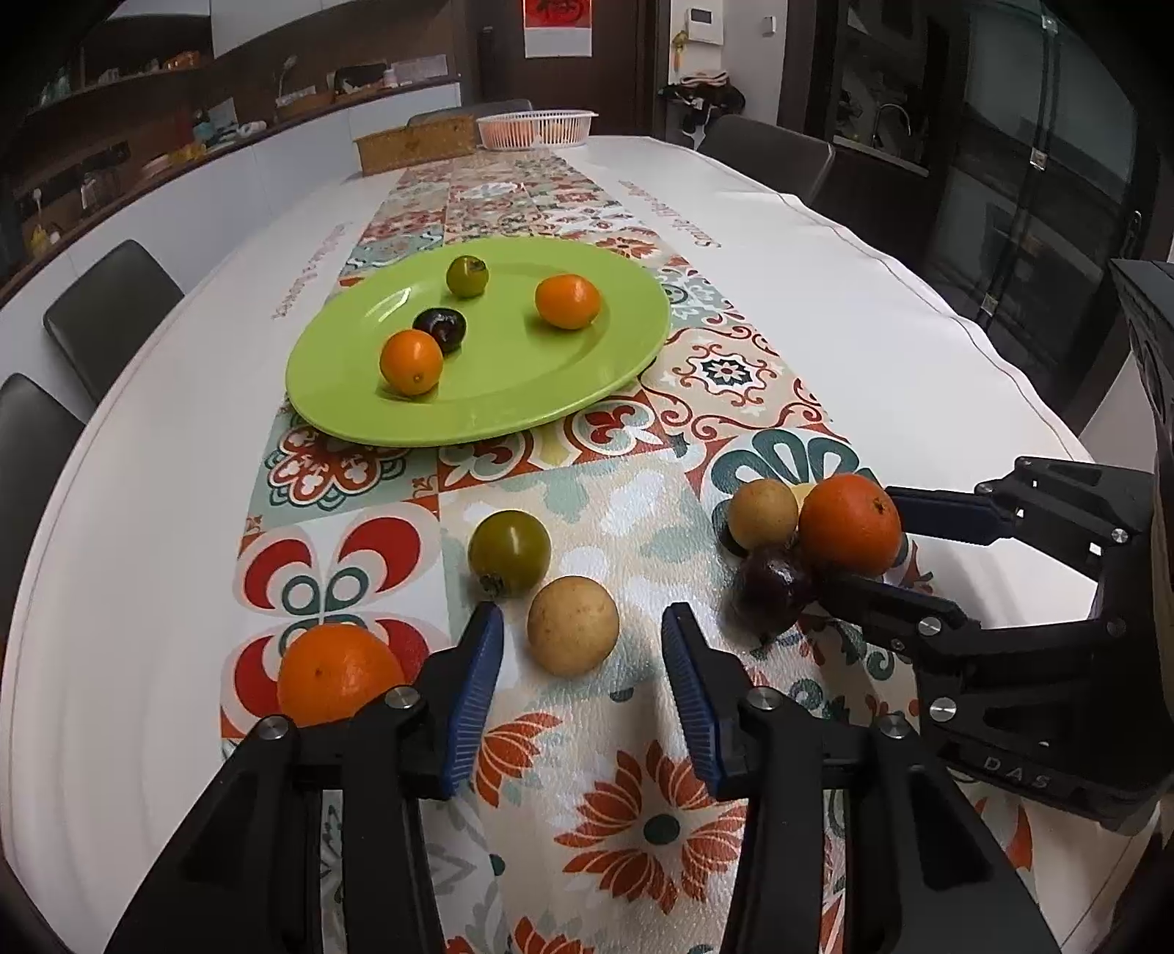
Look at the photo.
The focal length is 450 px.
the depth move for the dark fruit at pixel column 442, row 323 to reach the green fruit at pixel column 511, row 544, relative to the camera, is closer
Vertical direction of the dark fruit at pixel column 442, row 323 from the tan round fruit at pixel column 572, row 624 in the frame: up
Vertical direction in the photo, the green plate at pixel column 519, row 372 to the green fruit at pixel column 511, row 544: down.
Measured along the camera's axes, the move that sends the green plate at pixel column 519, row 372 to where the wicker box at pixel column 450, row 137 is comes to 24.4 cm to the left, 68.8 cm up and 47.0 cm forward.
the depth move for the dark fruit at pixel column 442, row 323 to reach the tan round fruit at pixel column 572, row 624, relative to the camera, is closer
